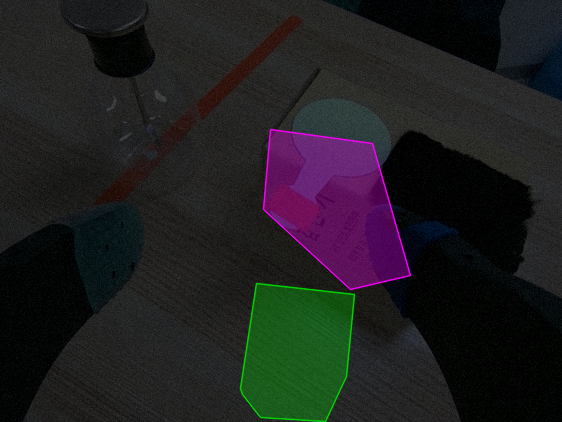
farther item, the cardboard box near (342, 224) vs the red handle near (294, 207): the cardboard box
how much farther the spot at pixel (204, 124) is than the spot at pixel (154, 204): 5.1 centimetres
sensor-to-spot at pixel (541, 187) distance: 36.7 centimetres
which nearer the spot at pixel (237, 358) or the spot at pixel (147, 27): the spot at pixel (237, 358)
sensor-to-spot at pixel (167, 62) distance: 40.9 centimetres
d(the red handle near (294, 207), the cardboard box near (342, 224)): 5.7 centimetres
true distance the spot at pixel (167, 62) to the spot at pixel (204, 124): 10.8 centimetres
